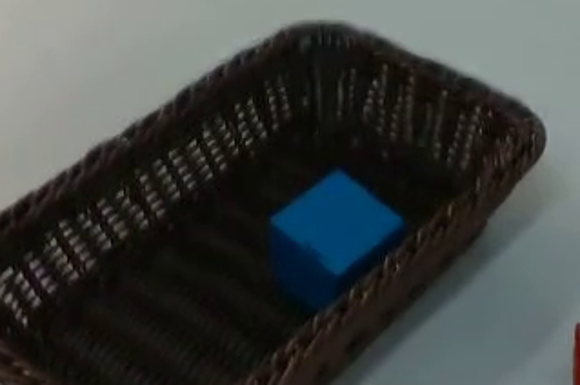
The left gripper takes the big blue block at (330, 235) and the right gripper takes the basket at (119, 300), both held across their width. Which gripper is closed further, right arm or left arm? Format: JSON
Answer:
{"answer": "left arm"}
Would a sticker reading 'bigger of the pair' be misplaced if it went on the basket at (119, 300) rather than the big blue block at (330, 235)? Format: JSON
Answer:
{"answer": "no"}
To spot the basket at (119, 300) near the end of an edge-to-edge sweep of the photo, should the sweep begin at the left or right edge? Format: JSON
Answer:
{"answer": "right"}
